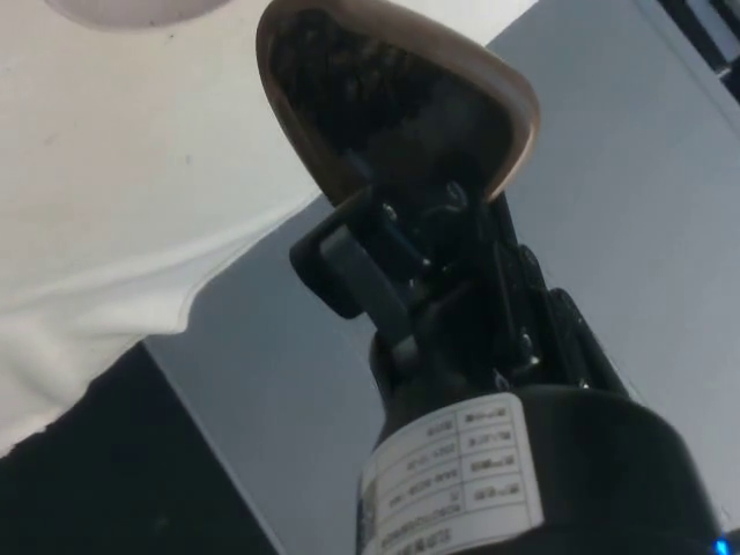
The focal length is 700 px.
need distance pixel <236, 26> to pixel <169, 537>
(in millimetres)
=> 1268 millimeters
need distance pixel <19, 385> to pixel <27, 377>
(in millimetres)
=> 15 millimeters
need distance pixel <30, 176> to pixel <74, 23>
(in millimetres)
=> 121 millimeters
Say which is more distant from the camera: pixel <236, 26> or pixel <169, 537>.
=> pixel <169, 537>
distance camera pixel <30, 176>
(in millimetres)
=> 413 millimeters
